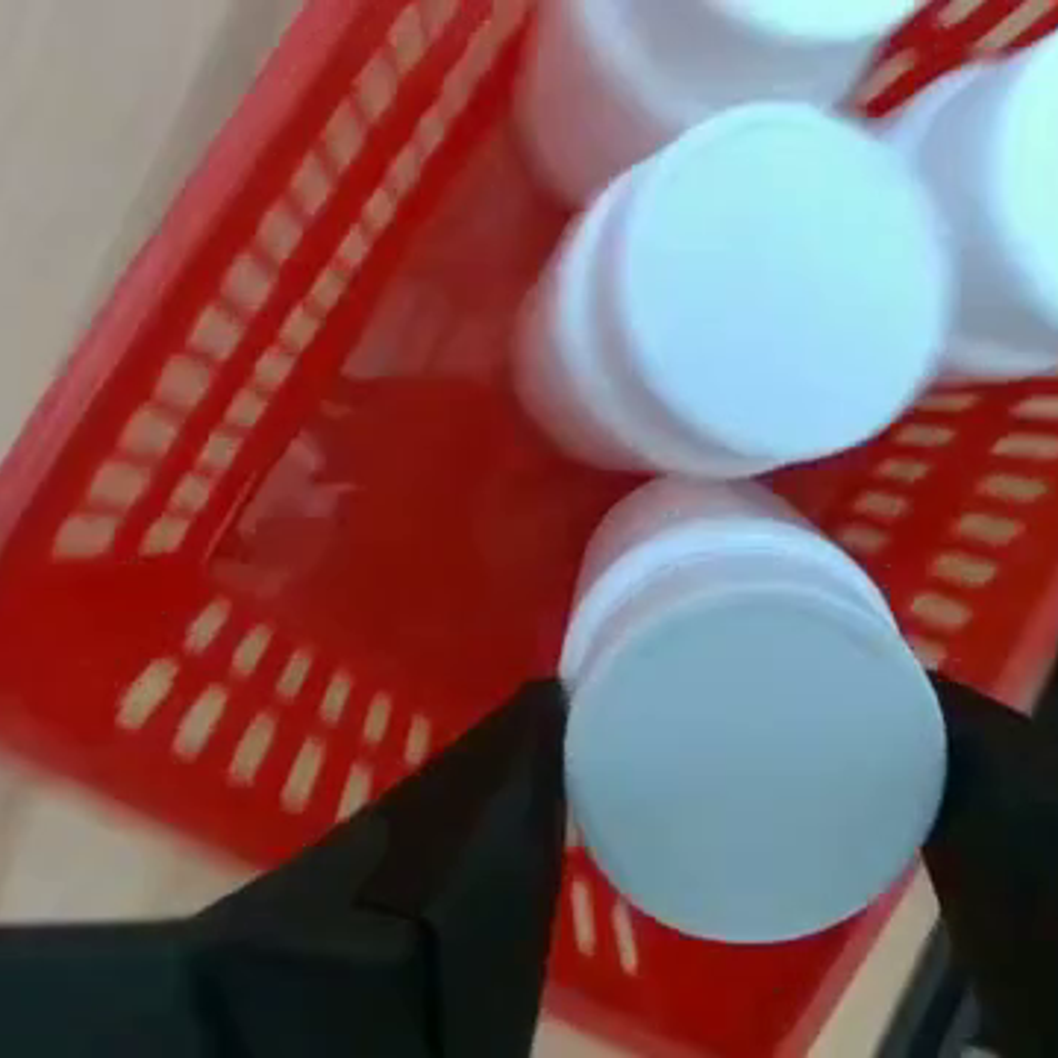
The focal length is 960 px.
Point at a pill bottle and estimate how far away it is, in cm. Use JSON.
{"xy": [753, 721], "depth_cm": 8.8}
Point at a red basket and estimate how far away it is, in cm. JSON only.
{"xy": [42, 589], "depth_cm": 10.4}
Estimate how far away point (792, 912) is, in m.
0.09
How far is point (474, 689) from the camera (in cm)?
16.2
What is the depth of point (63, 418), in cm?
9.4
